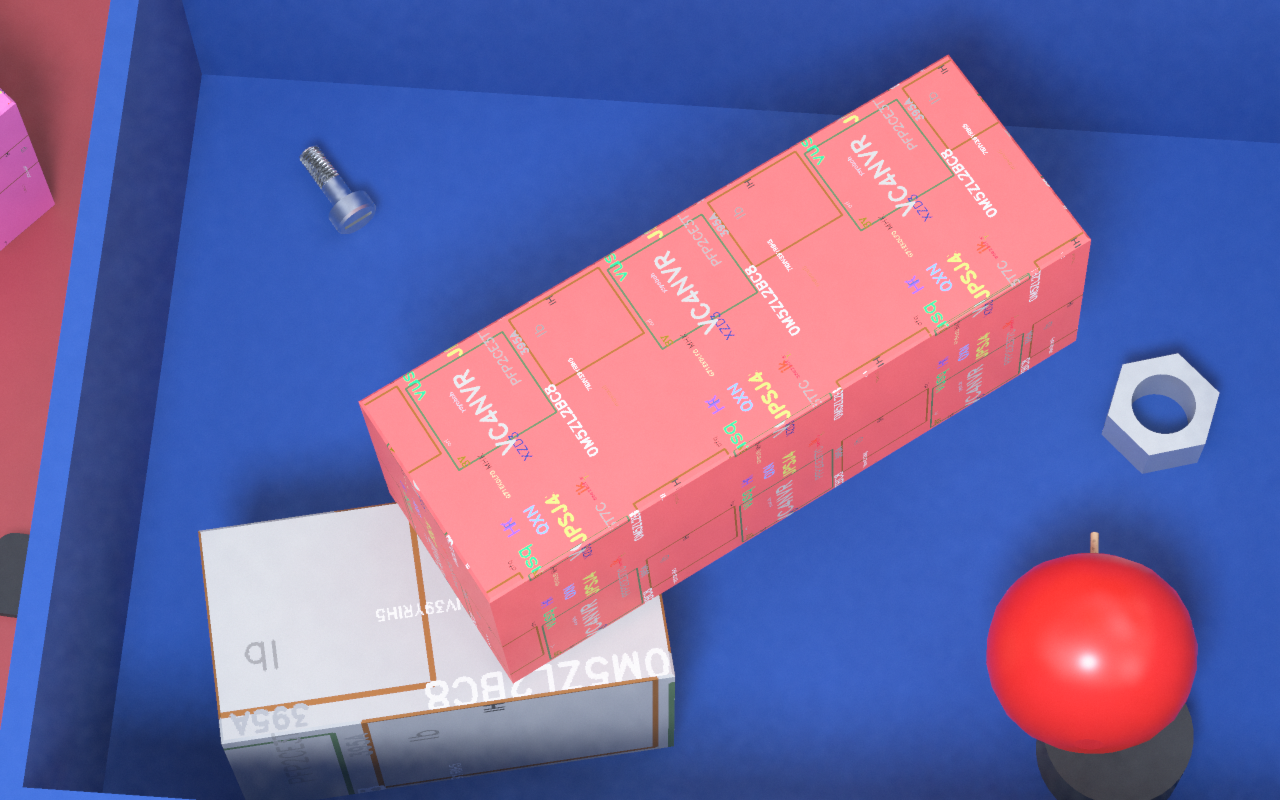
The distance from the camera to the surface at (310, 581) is 99.2 cm.
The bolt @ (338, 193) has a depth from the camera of 110.9 cm.
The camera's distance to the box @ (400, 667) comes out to 98.2 cm.
